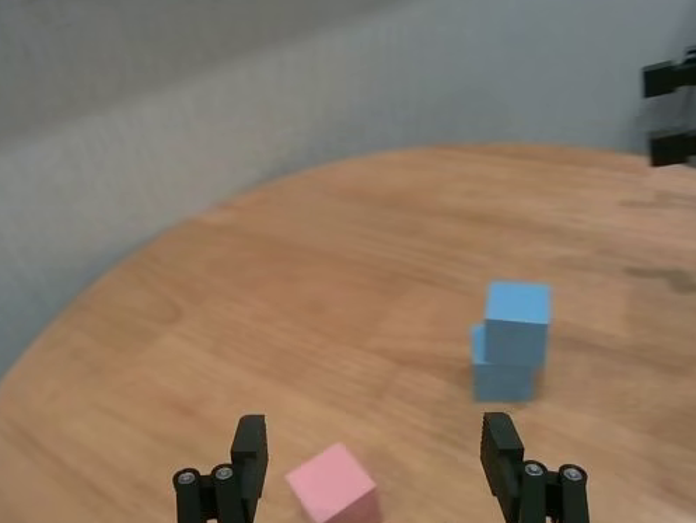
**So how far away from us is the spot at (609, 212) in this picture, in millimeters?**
423 millimeters.

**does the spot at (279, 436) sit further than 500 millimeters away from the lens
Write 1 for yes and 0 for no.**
0

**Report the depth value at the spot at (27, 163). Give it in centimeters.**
41.2 centimeters.

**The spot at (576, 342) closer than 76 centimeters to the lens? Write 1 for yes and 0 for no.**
1

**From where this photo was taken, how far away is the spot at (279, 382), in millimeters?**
333 millimeters.

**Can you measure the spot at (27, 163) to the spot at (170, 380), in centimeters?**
20.8 centimeters.

